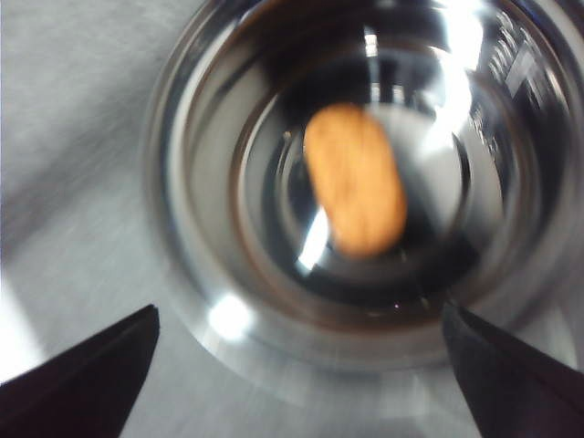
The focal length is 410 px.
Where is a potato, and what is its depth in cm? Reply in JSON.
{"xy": [355, 177], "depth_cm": 23.8}
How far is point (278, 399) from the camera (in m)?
0.318
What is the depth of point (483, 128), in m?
0.263
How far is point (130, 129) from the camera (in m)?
0.400
